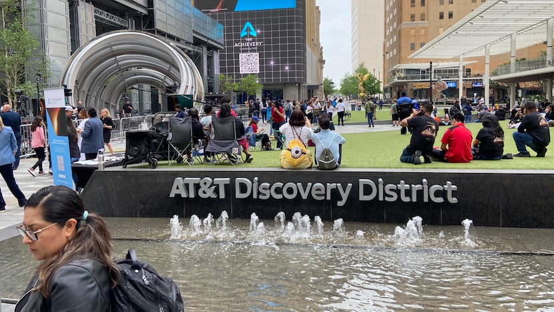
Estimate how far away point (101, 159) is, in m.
9.750
